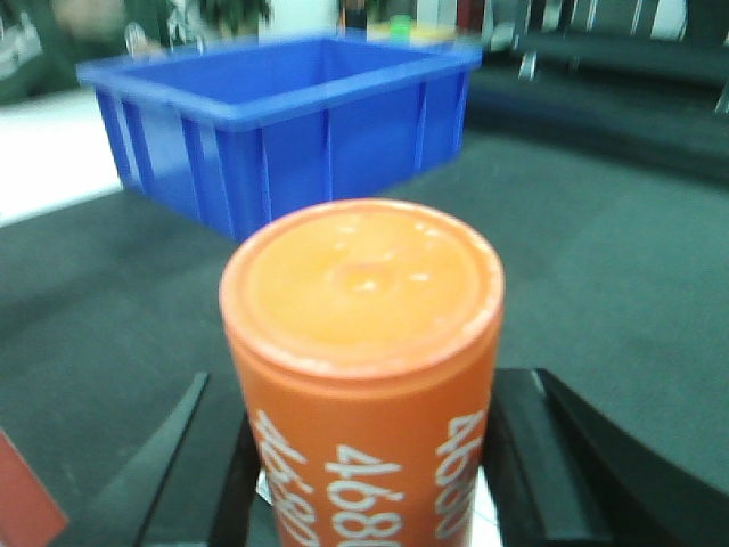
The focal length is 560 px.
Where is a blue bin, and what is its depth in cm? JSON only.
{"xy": [242, 133], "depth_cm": 60.3}
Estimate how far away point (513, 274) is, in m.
0.65
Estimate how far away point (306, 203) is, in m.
0.73
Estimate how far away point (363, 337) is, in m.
0.08
